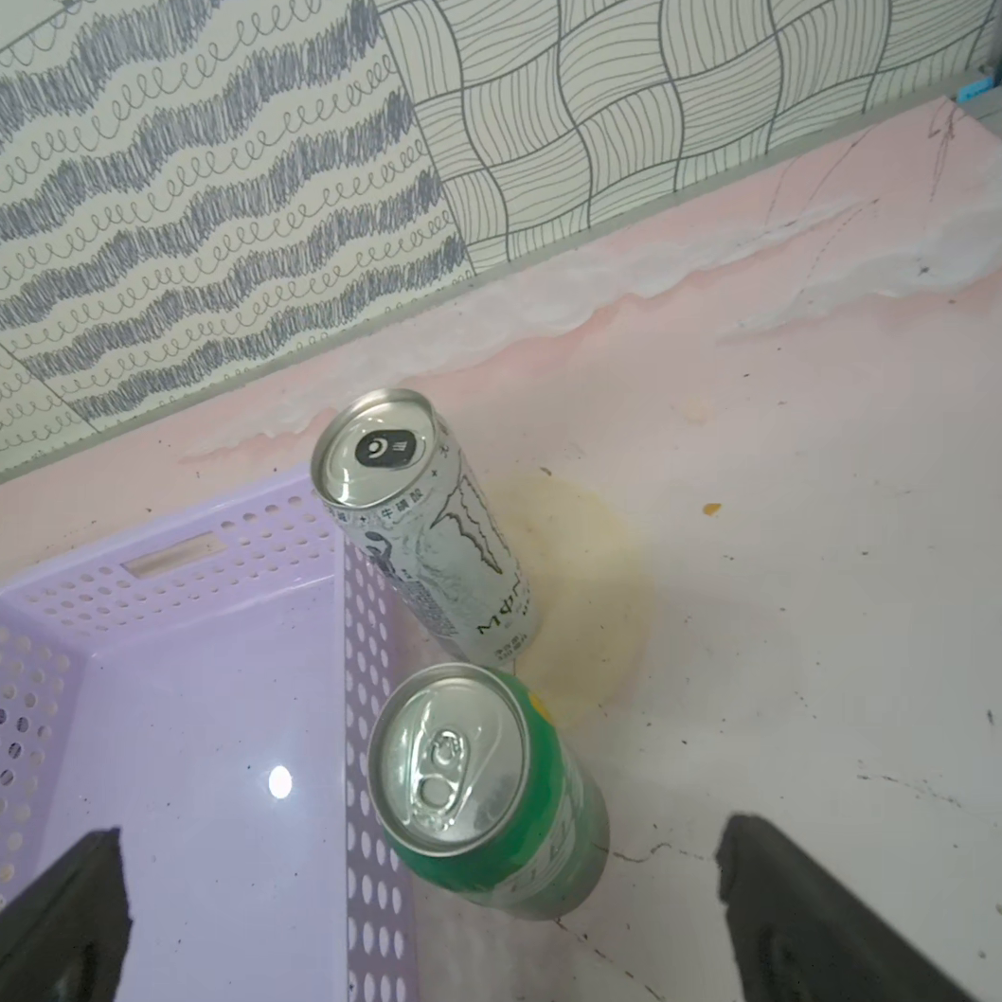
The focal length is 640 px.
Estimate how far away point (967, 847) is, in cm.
22.6
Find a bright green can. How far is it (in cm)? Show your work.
Location: (493, 816)
Edge pixels: (399, 857), (562, 743)
Apparent size = sqrt((562 - 399)^2 + (857 - 743)^2) = 199 px
Actual size: about 5.8 cm
Depth = focal length * actual size / apparent size = 640 * 5.8 / 199 = 18.7 cm
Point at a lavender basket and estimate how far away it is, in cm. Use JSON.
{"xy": [177, 674], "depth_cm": 41.3}
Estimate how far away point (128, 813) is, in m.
0.372
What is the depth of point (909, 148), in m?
0.413
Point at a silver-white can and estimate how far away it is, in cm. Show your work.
Location: (392, 476)
Edge pixels: (383, 571), (481, 494)
Apparent size = sqrt((481 - 383)^2 + (571 - 494)^2) = 125 px
Actual size: about 4.8 cm
Depth = focal length * actual size / apparent size = 640 * 4.8 / 125 = 24.6 cm
